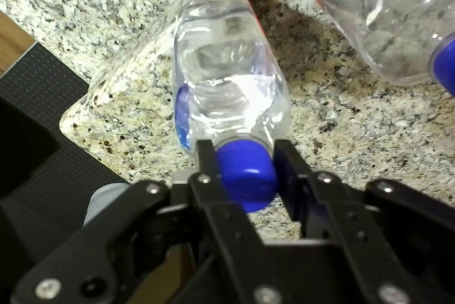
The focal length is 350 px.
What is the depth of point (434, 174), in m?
0.449
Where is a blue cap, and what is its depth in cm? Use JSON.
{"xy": [243, 158], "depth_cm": 16.0}
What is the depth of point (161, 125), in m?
0.385
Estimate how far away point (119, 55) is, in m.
0.433
